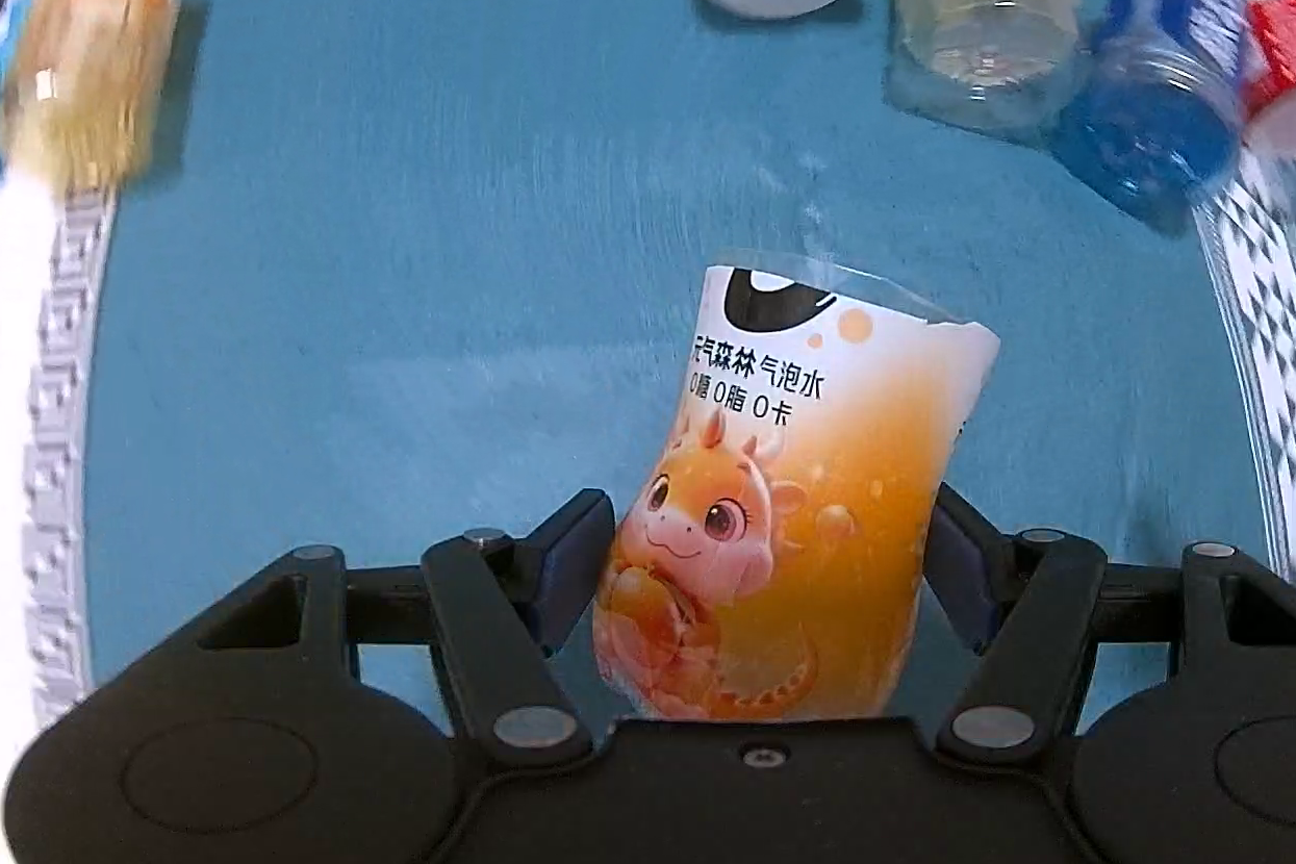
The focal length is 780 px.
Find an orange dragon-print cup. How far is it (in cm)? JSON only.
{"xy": [781, 523], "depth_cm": 11.4}
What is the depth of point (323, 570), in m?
0.085
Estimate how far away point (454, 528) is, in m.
0.185
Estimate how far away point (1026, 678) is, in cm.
6.8
